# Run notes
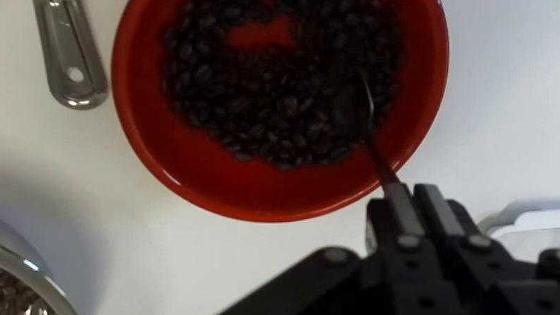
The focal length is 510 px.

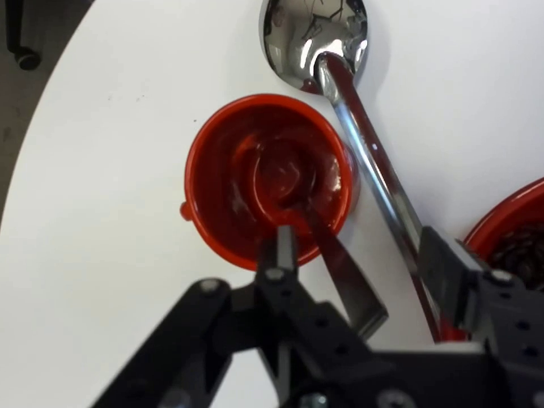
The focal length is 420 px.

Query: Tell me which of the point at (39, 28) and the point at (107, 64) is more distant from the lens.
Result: the point at (39, 28)
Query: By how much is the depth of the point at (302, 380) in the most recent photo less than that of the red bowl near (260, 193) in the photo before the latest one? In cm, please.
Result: 19.5 cm
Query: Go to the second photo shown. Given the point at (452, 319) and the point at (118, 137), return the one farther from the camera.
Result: the point at (118, 137)
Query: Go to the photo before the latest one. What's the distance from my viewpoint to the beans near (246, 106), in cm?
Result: 29.0 cm
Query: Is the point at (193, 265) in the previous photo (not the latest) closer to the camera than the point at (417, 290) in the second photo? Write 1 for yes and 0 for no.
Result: 0
